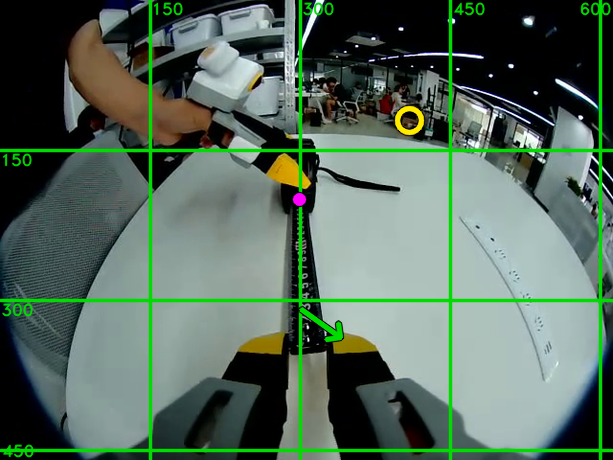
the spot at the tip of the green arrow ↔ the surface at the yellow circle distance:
499.0 cm
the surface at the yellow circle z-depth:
364.3 cm
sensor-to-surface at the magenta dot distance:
25.0 cm
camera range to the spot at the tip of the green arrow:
9.3 cm
